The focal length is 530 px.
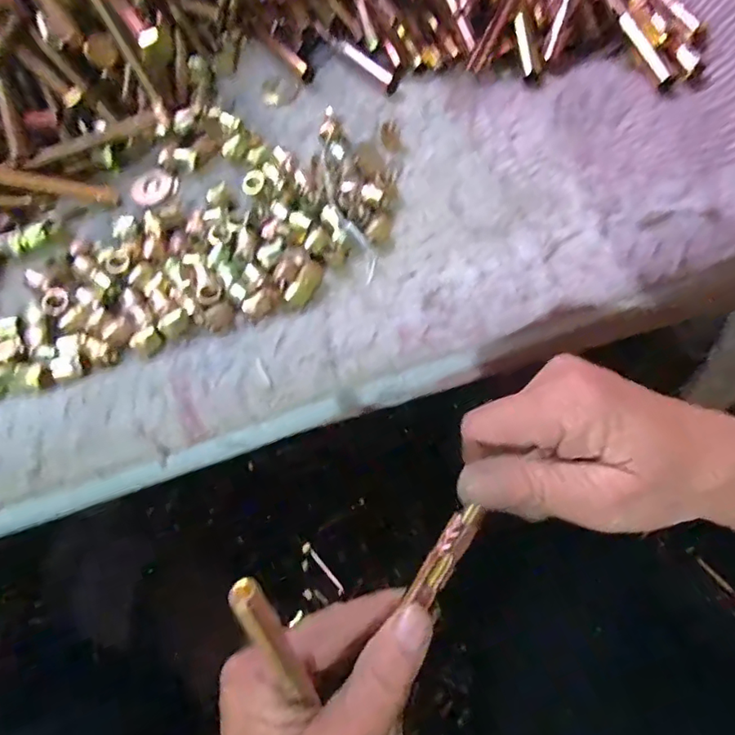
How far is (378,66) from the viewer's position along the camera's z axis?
337 millimetres

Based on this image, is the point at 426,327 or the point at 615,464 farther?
the point at 426,327

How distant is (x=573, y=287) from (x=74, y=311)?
0.25m

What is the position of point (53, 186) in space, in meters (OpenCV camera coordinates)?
(-0.177, -0.102, 0.300)

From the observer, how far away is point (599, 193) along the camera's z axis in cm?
28.8

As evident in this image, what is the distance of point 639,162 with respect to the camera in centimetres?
29.6

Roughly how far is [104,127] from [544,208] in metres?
0.26

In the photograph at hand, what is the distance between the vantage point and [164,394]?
25.4cm

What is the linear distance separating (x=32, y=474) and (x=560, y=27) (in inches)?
14.91

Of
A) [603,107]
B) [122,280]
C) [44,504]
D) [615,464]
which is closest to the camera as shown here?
[615,464]

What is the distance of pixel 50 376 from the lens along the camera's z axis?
255mm

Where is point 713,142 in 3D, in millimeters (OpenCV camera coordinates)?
(193, -126, 298)

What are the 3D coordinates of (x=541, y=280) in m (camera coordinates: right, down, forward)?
(0.087, -0.044, 0.268)

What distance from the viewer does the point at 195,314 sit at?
27.0 cm

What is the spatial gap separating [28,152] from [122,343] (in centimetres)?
13.4

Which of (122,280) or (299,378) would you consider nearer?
(299,378)

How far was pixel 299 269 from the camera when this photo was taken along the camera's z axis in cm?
27.8

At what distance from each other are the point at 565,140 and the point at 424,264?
0.376ft

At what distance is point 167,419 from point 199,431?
0.02m

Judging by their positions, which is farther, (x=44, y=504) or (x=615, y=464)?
(x=44, y=504)

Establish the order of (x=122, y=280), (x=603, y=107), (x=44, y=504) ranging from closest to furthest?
(x=44, y=504) → (x=122, y=280) → (x=603, y=107)

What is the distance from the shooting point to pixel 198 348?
264 mm

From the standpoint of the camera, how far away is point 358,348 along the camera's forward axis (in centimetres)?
25.5
